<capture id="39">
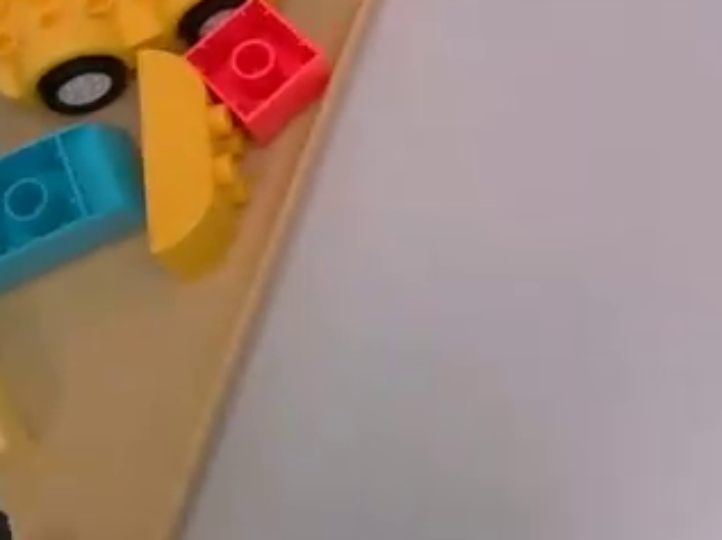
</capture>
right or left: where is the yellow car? Left
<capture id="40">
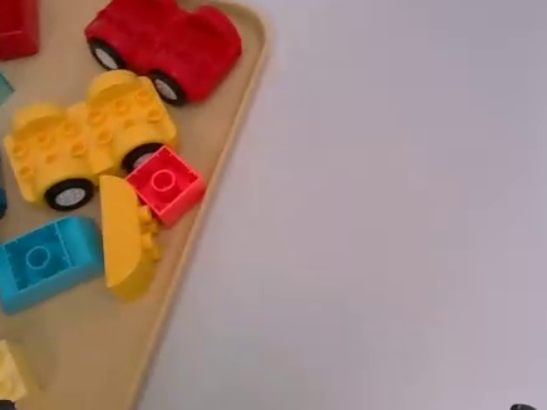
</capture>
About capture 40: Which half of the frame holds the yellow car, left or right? Left
